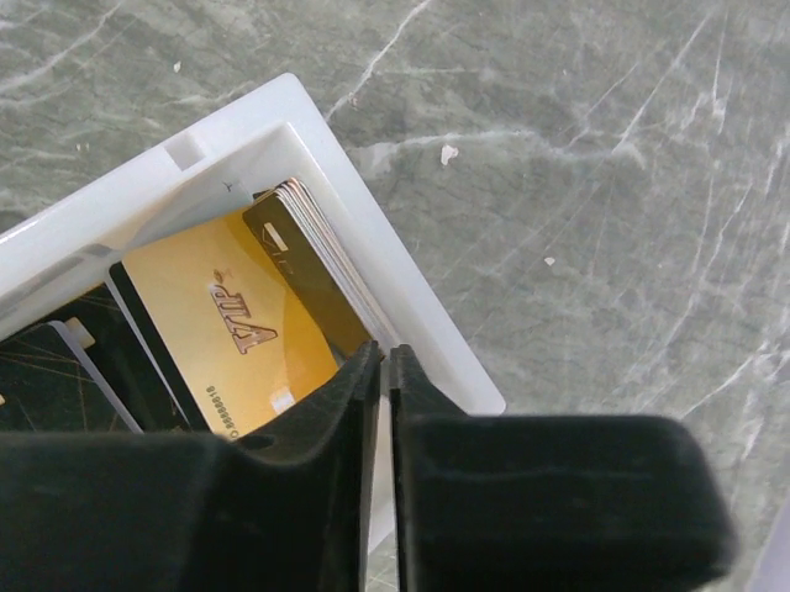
Need the left-right offset of the white tray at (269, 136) wrt the fingertips. Reply in plain English.
=> The arm's lateral step to align the jaws with the white tray is 1.3 in to the left.
What is the distance between the camera and the white tray? Reply in plain English.
=> The depth of the white tray is 4.9 in.
